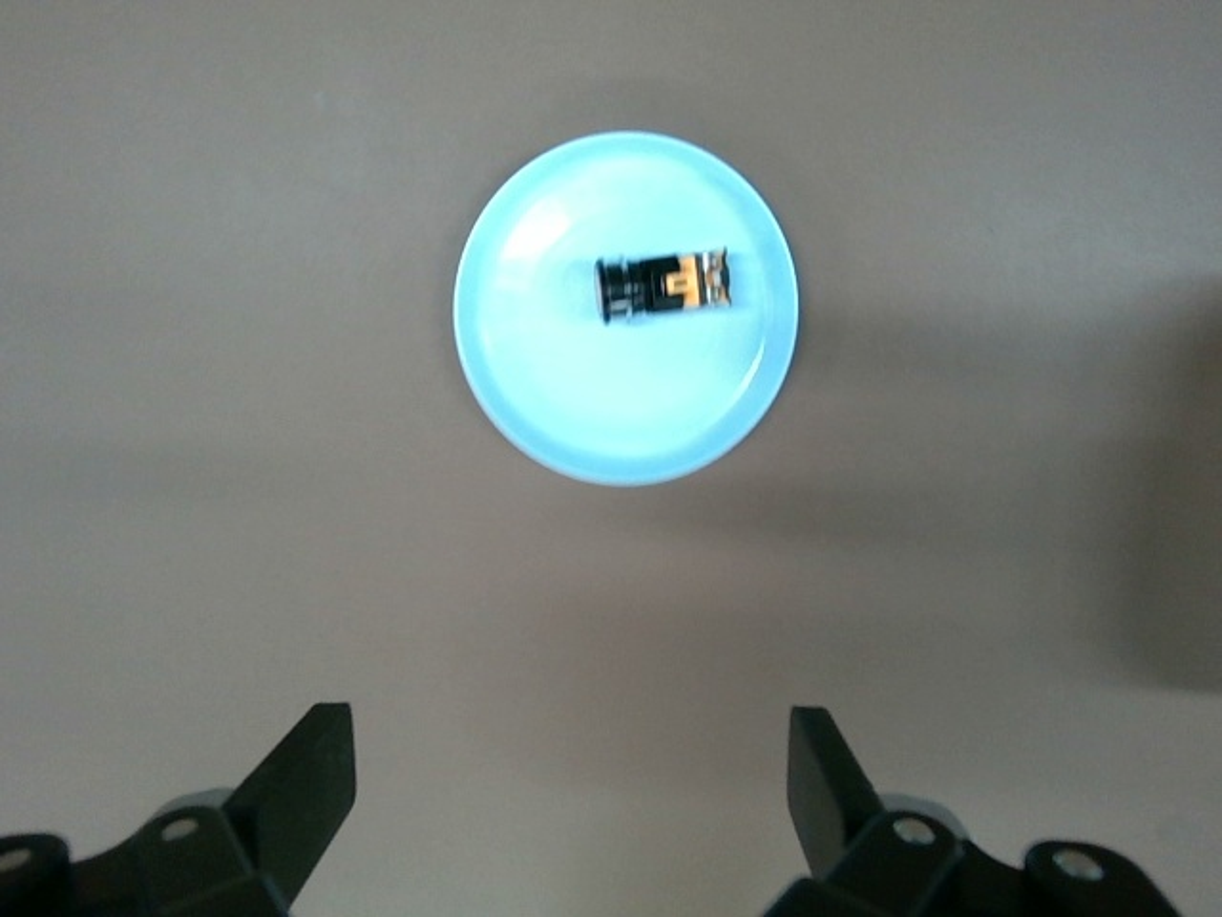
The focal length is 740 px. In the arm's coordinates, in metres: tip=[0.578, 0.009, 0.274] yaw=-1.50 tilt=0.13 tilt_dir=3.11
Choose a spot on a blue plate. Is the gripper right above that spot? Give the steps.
Blue plate: at (611, 411)
Spot straight below the gripper: (605, 470)
Gap right in the picture ≈ 0.004 m
Gap up in the picture ≈ 0.034 m
Picture right, in the arm's axes = (cos(yaw), sin(yaw)) = (cos(-1.50), sin(-1.50)) = (0.071, -0.997)
Picture up, in the arm's axes = (-sin(yaw), cos(yaw)) = (0.997, 0.071)
Move = gap right × picture right + gap up × picture up = 0.004 × (0.071, -0.997) + 0.034 × (0.997, 0.071) = (0.034, -0.002) m
Goal = tip + move = (0.578, 0.009) + (0.034, -0.002) = (0.612, 0.007) m
Length of the move = √(0.034² + (-0.002)²) = 0.034 m
Lined up (within 0.02 m)? 0.034 ≥ 0.02, so no
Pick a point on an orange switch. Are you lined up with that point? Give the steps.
Orange switch: at (665, 287)
Spot straight below the gripper: (605, 470)
Gap right in the picture ≈ 0.033 m
Gap up in the picture ≈ 0.102 m
Picture right, in the arm's axes = (cos(yaw), sin(yaw)) = (cos(-1.50), sin(-1.50)) = (0.071, -0.997)
Picture up, in the arm's axes = (-sin(yaw), cos(yaw)) = (0.997, 0.071)
Move = gap right × picture right + gap up × picture up = 0.033 × (0.071, -0.997) + 0.102 × (0.997, 0.071) = (0.104, -0.026) m
Goal = tip + move = (0.578, 0.009) + (0.104, -0.026) = (0.682, -0.017) m
Length of the move = √(0.104² + (-0.026)²) = 0.107 m
Lined up (within 0.02 m)? 0.107 ≥ 0.02, so no
